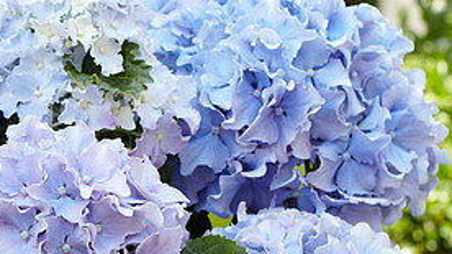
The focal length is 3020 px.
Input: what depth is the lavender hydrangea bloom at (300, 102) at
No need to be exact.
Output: Approximately 1.6 m.
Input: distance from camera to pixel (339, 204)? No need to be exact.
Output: Close to 1.7 m.
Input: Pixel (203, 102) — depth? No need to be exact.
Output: Looks like 1.6 m.
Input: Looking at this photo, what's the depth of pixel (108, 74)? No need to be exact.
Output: Approximately 1.6 m.
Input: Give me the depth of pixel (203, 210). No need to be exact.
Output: About 1.7 m from the camera.
